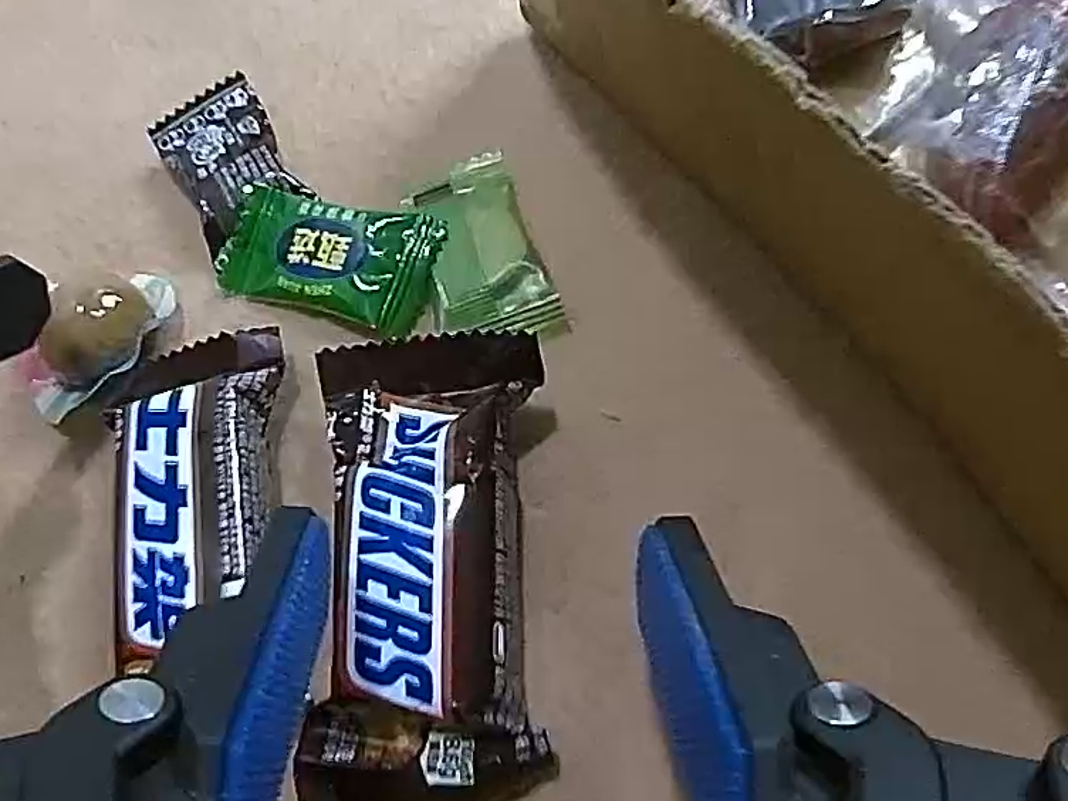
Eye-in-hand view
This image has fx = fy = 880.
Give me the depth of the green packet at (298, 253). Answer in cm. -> 18.1 centimetres
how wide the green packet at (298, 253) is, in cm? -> 2.3 centimetres
